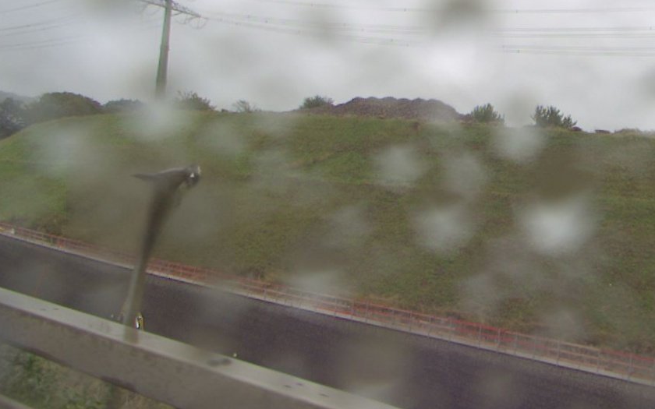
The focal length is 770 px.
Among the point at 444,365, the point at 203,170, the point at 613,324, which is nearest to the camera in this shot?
the point at 203,170

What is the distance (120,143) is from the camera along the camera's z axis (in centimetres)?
330

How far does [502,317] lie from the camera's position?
5058 cm

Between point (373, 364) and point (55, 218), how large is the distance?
51.6 meters

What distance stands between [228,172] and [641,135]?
238 feet

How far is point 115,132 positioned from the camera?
330 cm

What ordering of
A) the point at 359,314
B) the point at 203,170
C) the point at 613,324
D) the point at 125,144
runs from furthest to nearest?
the point at 359,314, the point at 613,324, the point at 203,170, the point at 125,144

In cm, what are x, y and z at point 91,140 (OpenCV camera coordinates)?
(-91, -24, 332)

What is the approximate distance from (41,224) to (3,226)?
0.13m

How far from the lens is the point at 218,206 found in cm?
350

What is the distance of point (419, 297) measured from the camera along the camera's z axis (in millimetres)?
56618

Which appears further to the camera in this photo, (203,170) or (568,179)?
(568,179)

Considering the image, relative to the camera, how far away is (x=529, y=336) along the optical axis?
4844cm

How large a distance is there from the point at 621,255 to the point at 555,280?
5.16 m

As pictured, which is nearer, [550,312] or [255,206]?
[255,206]

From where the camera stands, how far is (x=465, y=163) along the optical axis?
78688 mm

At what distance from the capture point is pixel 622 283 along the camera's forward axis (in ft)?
161

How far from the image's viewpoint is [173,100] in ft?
11.4

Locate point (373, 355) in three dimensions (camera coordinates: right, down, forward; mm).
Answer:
(3318, 10116, 53609)

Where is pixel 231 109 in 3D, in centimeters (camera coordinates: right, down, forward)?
(-39, -39, 347)

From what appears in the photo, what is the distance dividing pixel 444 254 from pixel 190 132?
5840 cm

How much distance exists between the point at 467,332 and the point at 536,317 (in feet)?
16.2

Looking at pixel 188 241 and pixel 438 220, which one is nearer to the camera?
pixel 188 241
